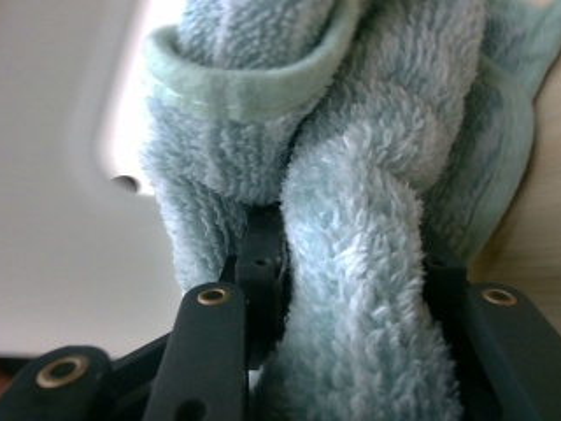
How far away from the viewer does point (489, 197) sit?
3.9 in or so.
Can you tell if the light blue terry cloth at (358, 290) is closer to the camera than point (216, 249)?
yes
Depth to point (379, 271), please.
2.6 in or so.
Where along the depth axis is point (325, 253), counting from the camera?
The camera is 2.7 in from point (325, 253).
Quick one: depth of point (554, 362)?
Approximately 2.1 in.
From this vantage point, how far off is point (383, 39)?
Looks like 3.1 in.
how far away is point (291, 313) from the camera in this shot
It's 2.8 in away.
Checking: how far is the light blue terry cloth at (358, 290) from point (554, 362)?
Approximately 1.2 in.
